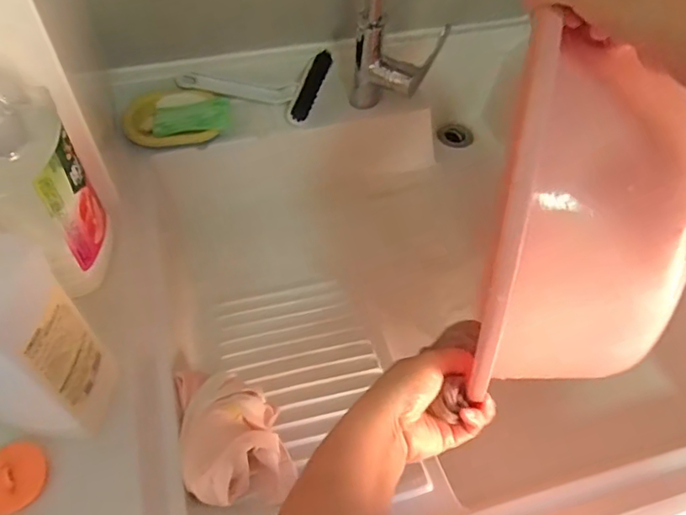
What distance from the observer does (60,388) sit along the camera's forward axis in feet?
1.31

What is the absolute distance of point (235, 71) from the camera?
2.510ft

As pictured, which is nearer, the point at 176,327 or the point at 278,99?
the point at 176,327

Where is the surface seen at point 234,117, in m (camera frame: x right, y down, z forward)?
(-0.154, -0.199, 0.743)

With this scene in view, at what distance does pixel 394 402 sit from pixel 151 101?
536 millimetres

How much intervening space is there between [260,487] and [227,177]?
0.40 metres

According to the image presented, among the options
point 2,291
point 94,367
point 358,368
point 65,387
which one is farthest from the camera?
point 358,368

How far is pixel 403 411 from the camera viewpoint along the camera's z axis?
0.40 meters

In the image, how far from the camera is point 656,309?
0.40 meters

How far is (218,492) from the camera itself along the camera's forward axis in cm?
44.1

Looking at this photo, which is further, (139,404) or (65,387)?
(139,404)

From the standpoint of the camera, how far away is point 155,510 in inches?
17.26

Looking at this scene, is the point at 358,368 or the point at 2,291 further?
the point at 358,368

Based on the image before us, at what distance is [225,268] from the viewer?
0.67 meters

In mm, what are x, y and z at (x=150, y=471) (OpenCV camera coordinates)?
(-170, 189, 458)

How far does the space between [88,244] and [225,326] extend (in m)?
0.19

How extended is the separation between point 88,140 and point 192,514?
0.39m

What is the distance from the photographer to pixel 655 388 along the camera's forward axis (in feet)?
2.03

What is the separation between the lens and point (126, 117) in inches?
27.17

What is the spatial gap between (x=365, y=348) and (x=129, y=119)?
432 mm

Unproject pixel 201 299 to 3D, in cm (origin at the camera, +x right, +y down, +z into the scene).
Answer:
(-17.4, 5.1, 63.9)

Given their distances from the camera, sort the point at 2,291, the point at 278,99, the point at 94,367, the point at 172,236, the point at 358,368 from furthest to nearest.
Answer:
the point at 278,99 > the point at 172,236 > the point at 358,368 > the point at 94,367 > the point at 2,291

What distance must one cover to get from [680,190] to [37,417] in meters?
0.53
